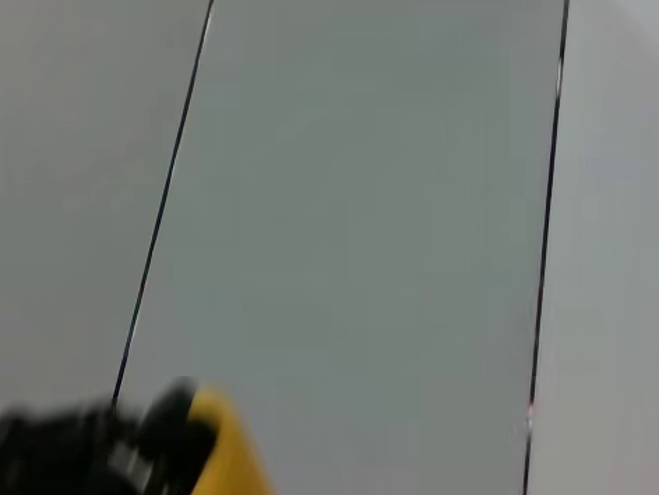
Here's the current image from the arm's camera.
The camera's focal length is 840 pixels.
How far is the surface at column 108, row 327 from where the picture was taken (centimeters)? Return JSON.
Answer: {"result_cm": 74.2}
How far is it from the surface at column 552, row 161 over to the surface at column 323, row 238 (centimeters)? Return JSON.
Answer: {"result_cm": 28.4}
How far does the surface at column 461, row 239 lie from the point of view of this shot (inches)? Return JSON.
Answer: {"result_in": 34.3}
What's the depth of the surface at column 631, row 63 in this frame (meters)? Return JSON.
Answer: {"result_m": 0.847}
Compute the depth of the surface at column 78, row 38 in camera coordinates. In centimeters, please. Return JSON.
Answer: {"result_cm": 80.1}
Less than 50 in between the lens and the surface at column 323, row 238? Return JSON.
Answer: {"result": true}
